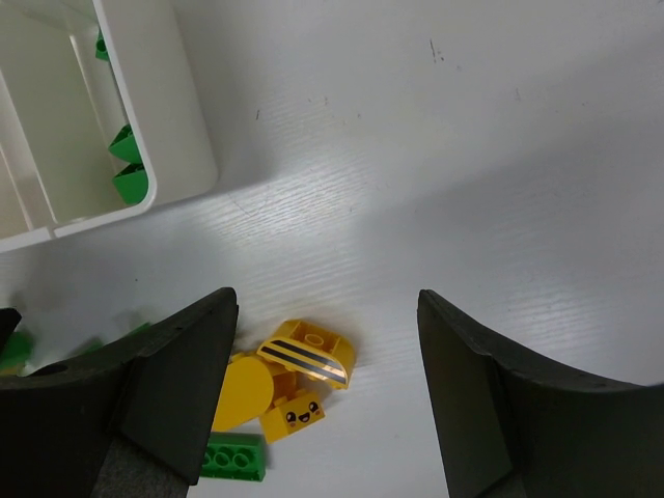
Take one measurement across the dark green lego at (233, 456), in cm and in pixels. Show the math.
Physical size: about 3.6 cm
Edges: (232, 478), (236, 433)
Apparent size = sqrt((236 - 232)^2 + (478 - 433)^2) = 45 px
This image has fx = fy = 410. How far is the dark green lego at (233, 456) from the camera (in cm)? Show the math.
Depth = focal length * physical size / apparent size = 410 * 3.6 / 45 = 32.8 cm
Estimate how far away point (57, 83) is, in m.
0.253
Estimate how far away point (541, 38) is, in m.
0.228
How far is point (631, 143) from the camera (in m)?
0.230
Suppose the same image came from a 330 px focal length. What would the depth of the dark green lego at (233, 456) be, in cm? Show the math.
Depth = focal length * physical size / apparent size = 330 * 3.6 / 45 = 26.4 cm
